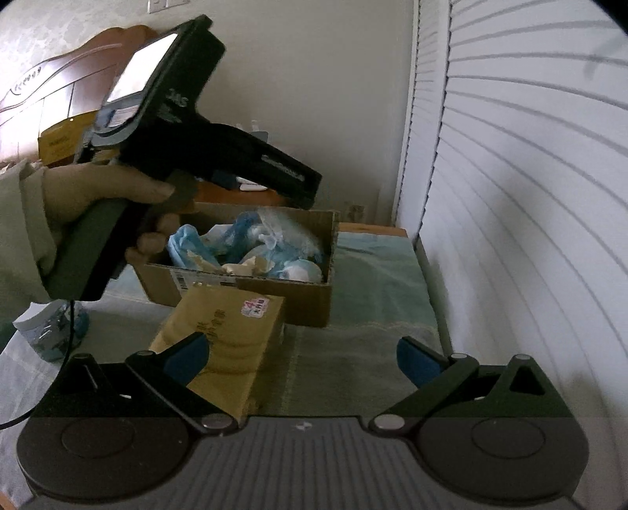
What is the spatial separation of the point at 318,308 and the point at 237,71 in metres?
0.859

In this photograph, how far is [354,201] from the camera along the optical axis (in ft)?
3.288

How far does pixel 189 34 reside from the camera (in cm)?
10.7

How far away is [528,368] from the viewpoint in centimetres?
7.1

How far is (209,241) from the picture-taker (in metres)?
0.340

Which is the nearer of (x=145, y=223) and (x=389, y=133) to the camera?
(x=145, y=223)

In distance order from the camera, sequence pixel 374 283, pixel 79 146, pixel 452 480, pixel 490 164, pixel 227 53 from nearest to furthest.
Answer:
pixel 452 480 → pixel 490 164 → pixel 374 283 → pixel 79 146 → pixel 227 53

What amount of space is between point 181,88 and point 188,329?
17.7cm

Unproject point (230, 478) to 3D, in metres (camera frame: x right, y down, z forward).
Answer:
(-0.013, 0.035, 0.039)

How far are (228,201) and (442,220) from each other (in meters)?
0.502

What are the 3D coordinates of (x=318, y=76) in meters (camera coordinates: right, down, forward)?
(0.026, -0.590, 0.756)

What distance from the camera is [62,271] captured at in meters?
0.123

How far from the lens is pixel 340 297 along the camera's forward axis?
336 millimetres

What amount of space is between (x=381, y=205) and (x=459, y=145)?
681 mm

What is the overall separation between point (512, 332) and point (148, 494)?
23.2 centimetres

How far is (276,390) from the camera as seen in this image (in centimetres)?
24.3

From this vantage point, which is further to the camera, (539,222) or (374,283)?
(374,283)

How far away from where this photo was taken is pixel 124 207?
138 mm

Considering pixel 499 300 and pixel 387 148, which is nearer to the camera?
pixel 499 300

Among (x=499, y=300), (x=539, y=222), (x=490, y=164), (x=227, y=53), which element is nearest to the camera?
(x=539, y=222)

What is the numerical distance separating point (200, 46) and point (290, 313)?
0.792 ft

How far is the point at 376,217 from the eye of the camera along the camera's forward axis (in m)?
1.016

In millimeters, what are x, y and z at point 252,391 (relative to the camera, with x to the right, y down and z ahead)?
(-39, 84, 187)
